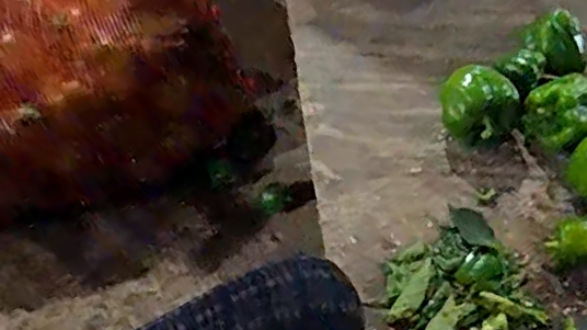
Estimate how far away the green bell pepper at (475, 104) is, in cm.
66.2
